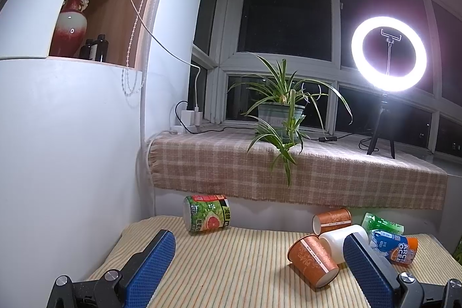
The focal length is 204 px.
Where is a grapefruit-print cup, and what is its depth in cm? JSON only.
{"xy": [207, 213], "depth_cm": 43.2}
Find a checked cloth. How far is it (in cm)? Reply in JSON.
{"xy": [300, 171], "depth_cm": 48.8}
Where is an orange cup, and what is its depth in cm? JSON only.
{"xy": [312, 261], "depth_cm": 31.4}
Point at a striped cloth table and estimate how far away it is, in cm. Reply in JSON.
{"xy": [240, 297], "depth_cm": 28.7}
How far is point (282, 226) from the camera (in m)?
0.535
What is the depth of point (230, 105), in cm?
121.8
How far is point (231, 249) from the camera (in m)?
0.405
